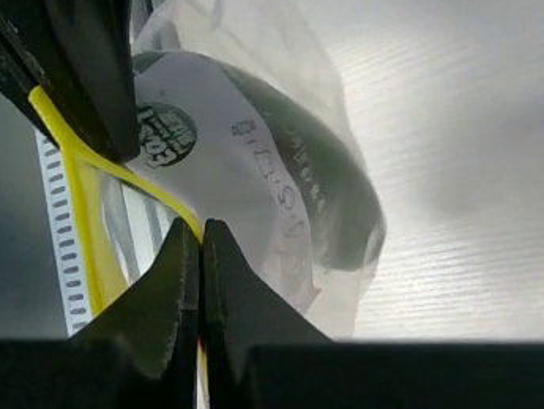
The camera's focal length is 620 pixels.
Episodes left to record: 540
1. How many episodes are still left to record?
There are 540 episodes left to record.
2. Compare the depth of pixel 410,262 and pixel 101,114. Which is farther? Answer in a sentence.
Depth comparison of pixel 410,262 and pixel 101,114: the farther is pixel 410,262.
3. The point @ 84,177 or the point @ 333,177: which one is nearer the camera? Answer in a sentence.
Between the point @ 84,177 and the point @ 333,177, the one that comes first in depth is the point @ 84,177.
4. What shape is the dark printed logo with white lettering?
Roughly round or oval
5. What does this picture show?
A dark gripper is holding the yellow edge of something next to a translucent bag with a white and green item inside, on a pale surface.
